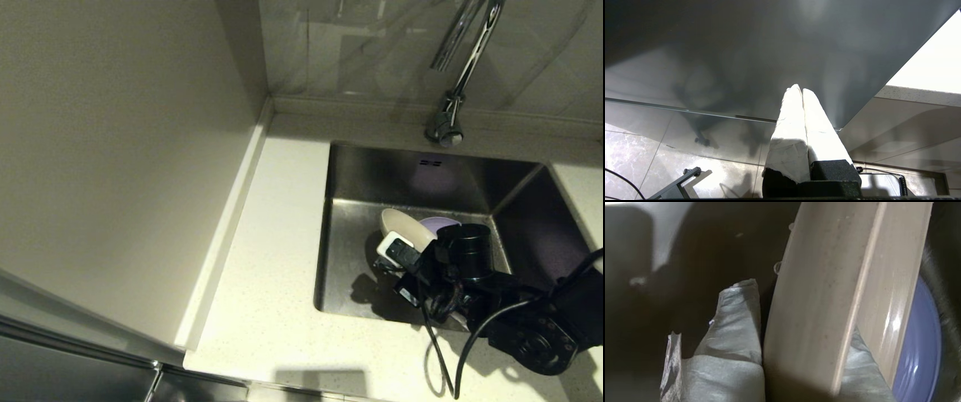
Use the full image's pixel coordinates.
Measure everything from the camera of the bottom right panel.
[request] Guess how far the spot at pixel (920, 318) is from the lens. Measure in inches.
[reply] Depth: 15.6 in.
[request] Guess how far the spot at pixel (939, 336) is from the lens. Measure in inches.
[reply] Depth: 16.5 in.
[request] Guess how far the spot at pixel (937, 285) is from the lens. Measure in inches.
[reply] Depth: 17.1 in.
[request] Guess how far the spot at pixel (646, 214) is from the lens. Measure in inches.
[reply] Depth: 9.5 in.
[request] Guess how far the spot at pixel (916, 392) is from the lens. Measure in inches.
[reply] Depth: 15.7 in.
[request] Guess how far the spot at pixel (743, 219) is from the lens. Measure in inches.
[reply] Depth: 11.2 in.
